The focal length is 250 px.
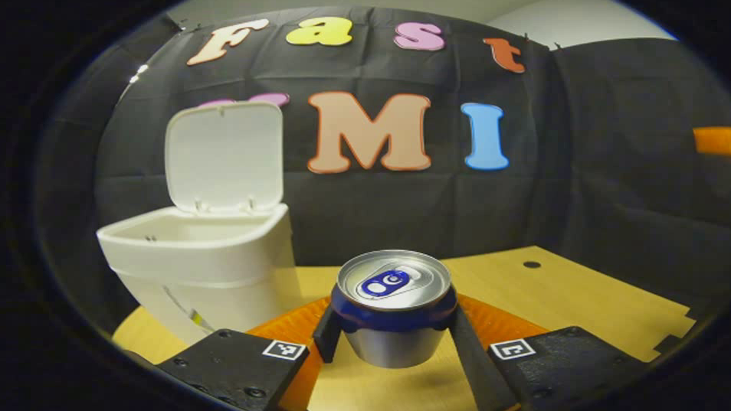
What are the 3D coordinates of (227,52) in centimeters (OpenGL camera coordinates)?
(-51.6, 59.2, -57.3)

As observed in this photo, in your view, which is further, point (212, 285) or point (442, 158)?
point (442, 158)

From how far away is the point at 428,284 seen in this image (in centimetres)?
11.4

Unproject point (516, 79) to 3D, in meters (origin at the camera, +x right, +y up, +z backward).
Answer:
(0.531, 0.524, -0.635)

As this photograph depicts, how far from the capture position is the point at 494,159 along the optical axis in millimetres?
667

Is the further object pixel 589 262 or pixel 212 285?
pixel 589 262

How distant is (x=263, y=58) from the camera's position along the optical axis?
1.948ft

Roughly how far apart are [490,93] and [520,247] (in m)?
0.647

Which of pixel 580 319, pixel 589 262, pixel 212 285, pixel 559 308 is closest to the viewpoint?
pixel 212 285

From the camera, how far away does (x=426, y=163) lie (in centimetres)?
68.1

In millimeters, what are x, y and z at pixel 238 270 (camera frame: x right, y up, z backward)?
(-102, -58, -167)

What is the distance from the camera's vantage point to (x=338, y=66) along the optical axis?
0.621 metres

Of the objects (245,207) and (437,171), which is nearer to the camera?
(245,207)

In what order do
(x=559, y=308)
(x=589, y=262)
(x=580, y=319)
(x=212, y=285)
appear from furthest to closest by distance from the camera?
(x=589, y=262) → (x=559, y=308) → (x=580, y=319) → (x=212, y=285)

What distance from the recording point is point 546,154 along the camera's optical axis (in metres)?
0.647

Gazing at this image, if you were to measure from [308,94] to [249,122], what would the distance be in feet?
1.325

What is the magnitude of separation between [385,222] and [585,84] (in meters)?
0.945

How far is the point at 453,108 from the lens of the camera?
652 millimetres

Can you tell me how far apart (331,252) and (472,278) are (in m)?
0.416

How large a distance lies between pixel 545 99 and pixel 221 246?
996mm

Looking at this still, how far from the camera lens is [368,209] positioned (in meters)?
0.700

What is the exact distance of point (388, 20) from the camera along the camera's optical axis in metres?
0.630

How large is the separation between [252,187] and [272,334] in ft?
0.903
